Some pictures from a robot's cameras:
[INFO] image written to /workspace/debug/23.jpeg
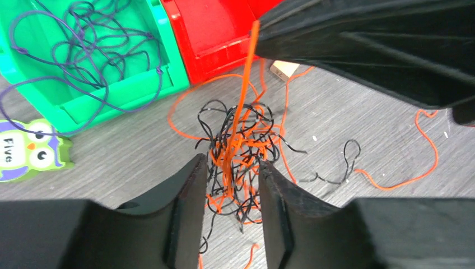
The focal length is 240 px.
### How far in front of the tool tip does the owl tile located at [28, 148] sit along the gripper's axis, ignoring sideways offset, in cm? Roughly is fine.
5

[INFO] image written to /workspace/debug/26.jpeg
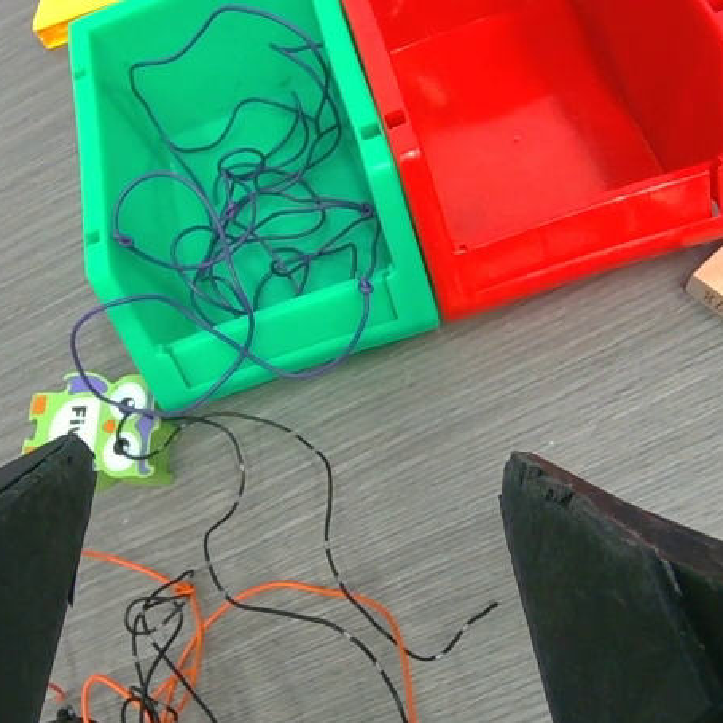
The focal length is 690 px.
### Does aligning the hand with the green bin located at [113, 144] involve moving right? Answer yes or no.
No.

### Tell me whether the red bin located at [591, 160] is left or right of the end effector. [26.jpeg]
right

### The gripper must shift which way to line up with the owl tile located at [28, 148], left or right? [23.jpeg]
left

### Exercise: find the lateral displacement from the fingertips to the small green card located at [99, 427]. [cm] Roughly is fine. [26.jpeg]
9 to the left

